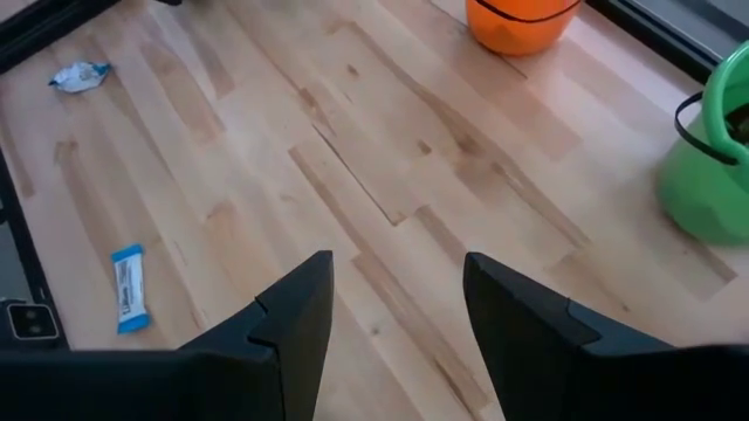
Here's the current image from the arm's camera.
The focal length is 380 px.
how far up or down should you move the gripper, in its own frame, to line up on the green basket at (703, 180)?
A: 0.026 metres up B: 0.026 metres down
B
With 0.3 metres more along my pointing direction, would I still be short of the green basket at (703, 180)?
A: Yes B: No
B
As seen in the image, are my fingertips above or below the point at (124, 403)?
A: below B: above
B
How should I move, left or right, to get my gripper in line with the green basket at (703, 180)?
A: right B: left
A
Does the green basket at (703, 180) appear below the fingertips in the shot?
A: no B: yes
A
